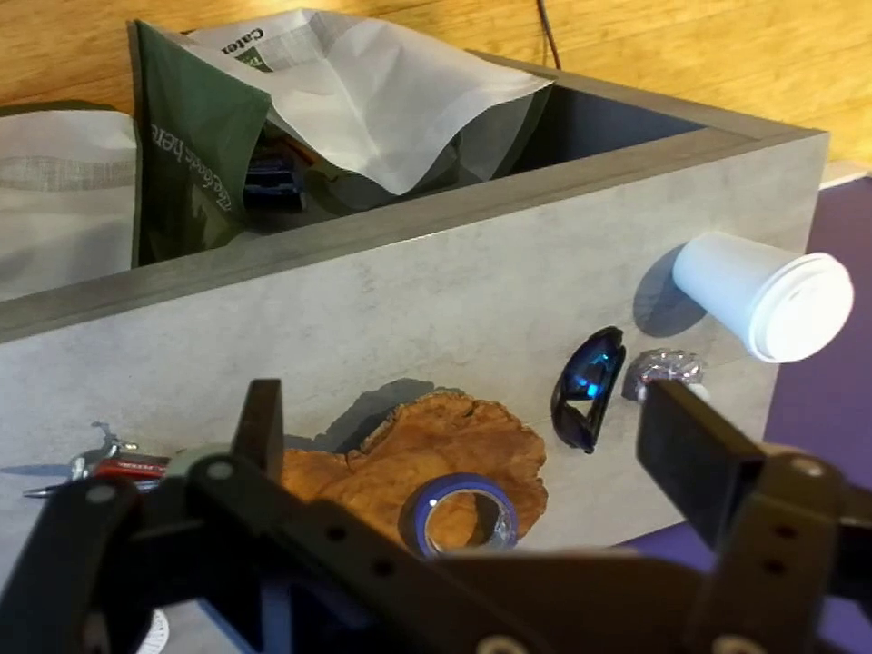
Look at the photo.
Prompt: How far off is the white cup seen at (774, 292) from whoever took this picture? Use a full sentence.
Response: The estimated depth of the white cup seen at (774, 292) from the camera is 509mm.

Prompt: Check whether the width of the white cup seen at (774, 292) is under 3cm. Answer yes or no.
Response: no

